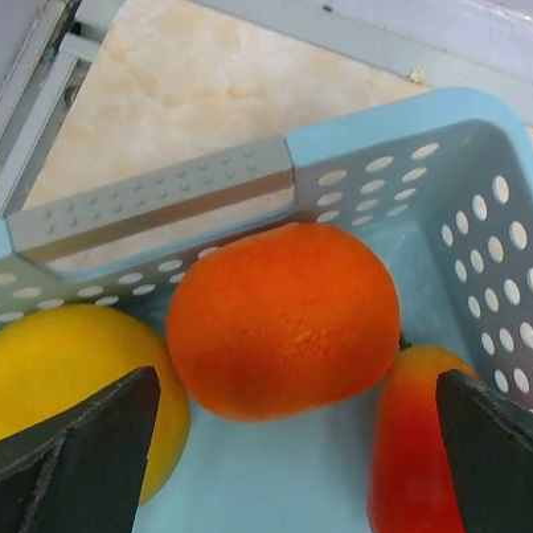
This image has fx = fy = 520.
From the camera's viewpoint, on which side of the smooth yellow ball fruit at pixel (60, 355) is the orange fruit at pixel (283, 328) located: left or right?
right

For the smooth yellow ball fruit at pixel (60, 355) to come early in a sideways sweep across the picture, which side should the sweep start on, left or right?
left

